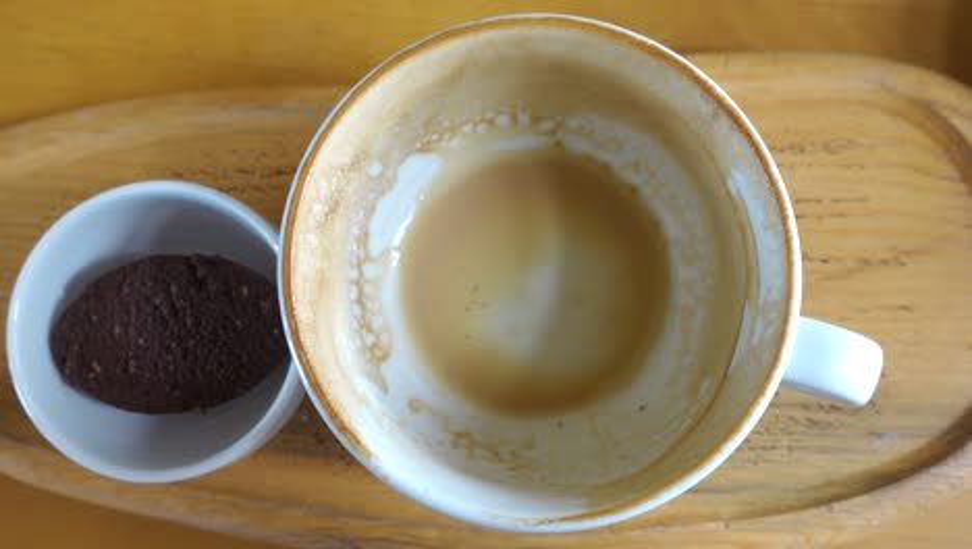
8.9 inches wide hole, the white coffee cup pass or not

yes

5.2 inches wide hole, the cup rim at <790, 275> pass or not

yes

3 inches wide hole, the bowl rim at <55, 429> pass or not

yes

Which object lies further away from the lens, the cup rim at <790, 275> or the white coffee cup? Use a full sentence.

Of the pair the cup rim at <790, 275> and the white coffee cup, the one farther out is the white coffee cup.

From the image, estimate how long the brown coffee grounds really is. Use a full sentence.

The physical length of the brown coffee grounds comes to roughly 1.9 inches.

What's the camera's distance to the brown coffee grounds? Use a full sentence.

From the look of it, the brown coffee grounds are 11.2 inches from the camera.

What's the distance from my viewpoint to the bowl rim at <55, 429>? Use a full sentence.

From where the picture was taken, the bowl rim at <55, 429> is about 10.9 inches away.

